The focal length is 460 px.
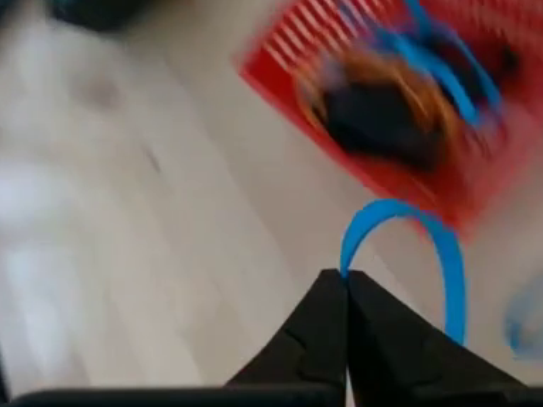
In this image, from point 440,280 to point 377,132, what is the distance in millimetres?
86

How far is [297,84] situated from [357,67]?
5.4 centimetres

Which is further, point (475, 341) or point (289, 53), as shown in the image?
point (289, 53)

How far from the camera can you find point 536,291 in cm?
20.7

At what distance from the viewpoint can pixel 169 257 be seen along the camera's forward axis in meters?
0.33

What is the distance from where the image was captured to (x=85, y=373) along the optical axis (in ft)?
1.17

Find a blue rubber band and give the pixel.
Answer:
(413, 250)

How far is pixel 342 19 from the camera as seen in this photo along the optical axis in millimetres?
265

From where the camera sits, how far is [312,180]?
283 millimetres

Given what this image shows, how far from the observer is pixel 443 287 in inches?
9.07

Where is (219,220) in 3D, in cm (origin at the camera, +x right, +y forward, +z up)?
(-3.5, 31.5, -1.2)

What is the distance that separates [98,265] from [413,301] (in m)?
0.25

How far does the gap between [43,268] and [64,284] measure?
33 millimetres

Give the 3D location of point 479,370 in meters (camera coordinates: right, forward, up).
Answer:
(0.028, 0.059, -0.023)

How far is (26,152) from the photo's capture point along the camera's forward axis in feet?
1.49

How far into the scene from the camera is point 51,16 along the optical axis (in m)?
0.37

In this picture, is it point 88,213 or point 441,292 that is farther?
point 88,213

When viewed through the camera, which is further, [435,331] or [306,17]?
[306,17]
